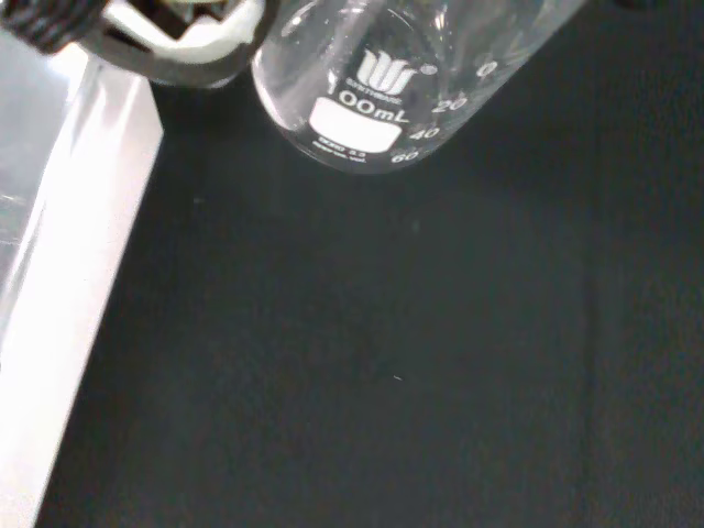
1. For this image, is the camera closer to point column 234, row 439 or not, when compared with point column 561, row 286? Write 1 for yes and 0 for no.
1
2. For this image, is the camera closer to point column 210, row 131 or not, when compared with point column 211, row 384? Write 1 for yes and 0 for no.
0
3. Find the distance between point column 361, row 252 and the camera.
319 millimeters
